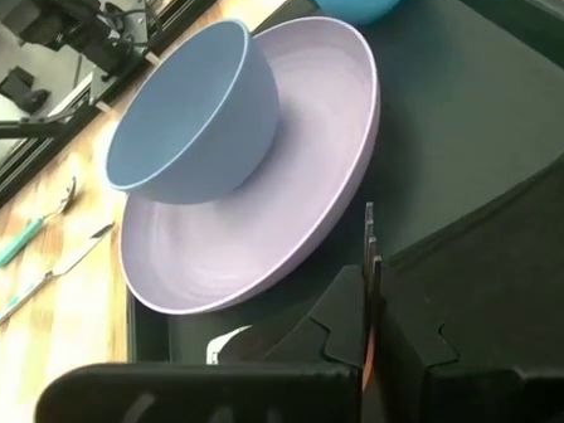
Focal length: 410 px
Quick one: pixel 516,101 or pixel 248,126, which is farther out from the camera?
Pixel 248,126
If I drew a straight line from pixel 22,222 to pixel 555,298, how long would it be? Round it. Don't use digits.
Sixty-nine centimetres
So how far away from us is pixel 173,77 in this picture? Round it. Don't use digits.
Thirty-six centimetres
What is the depth value of pixel 22,222? Round it. Don't use digits.
Sixty-four centimetres
What's the range from the camera to pixel 555,298? Round it. Don't use digits.
Sixteen centimetres
